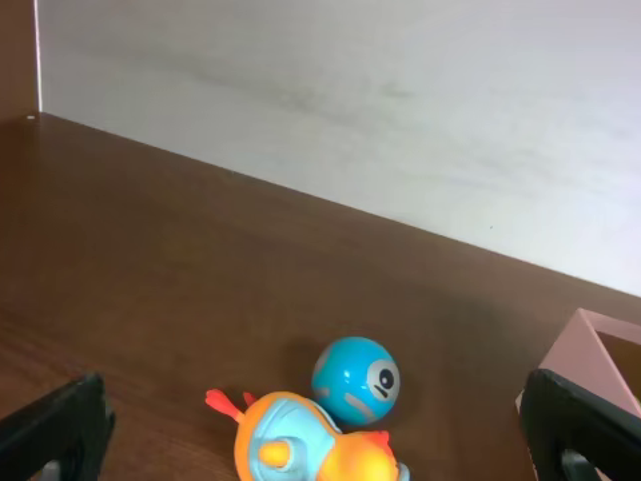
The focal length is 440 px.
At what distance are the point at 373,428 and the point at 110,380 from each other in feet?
0.60

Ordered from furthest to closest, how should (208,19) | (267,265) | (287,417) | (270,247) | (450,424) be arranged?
(208,19)
(270,247)
(267,265)
(450,424)
(287,417)

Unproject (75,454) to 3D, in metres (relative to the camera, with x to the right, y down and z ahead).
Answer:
(-0.047, 0.041, 0.083)

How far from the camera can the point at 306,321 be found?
1.267 feet

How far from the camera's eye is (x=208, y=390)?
29.8 cm

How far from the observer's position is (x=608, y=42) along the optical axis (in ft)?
1.60

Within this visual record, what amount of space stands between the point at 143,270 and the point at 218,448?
19.3 centimetres

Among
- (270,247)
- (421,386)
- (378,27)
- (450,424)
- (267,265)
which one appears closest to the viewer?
(450,424)

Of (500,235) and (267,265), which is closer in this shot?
(267,265)

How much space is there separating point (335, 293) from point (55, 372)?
245 mm

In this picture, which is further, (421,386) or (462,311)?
(462,311)

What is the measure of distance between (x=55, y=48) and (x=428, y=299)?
2.110 feet

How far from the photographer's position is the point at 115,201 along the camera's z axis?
1.613 feet

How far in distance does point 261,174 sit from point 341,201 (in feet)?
0.41

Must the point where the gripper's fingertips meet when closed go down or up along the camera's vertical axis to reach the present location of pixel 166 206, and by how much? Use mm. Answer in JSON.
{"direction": "up", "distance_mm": 74}

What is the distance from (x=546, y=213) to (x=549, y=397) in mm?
560

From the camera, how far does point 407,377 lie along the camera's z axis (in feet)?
1.16

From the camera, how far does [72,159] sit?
0.56 meters

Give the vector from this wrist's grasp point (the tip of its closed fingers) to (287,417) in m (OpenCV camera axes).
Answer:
(-0.017, 0.060, 0.135)

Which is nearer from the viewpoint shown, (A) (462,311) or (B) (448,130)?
(A) (462,311)

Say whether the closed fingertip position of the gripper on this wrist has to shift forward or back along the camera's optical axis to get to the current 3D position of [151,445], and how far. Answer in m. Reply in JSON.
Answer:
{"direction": "forward", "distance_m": 0.159}

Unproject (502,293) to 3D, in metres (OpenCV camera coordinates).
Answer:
(0.216, 0.063, 0.512)

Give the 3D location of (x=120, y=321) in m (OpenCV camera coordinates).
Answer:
(-0.154, 0.063, 0.334)

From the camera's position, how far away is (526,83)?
20.59 inches

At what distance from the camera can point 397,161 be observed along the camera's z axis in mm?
592

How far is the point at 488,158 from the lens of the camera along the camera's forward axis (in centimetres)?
56.6

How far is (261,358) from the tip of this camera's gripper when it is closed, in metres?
0.25
